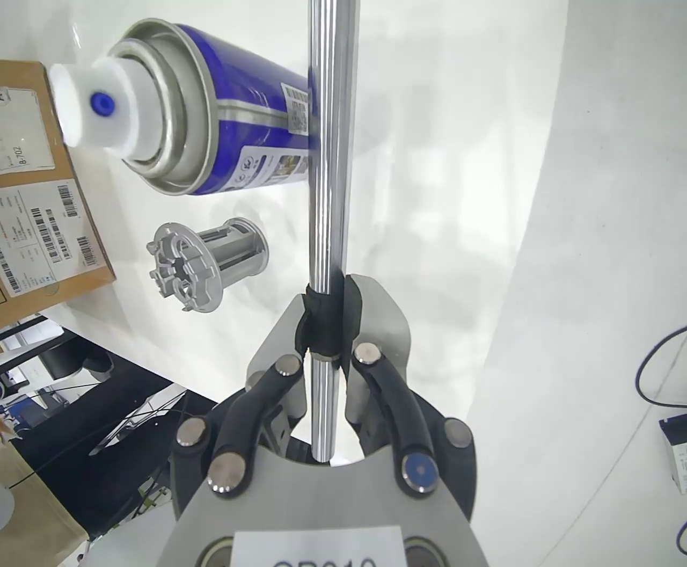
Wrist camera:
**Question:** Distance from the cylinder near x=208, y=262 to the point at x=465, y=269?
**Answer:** ~14.1 cm.

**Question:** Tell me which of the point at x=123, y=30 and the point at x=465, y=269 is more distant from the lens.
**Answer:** The point at x=123, y=30.

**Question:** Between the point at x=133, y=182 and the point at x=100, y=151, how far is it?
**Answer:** ~5.0 cm.

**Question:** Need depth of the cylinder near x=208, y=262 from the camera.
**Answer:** ~14.6 cm.

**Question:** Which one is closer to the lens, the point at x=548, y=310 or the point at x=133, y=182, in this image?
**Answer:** The point at x=133, y=182.

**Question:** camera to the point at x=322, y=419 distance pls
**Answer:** ~13.8 cm.

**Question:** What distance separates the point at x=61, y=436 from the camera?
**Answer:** ~63.9 cm.

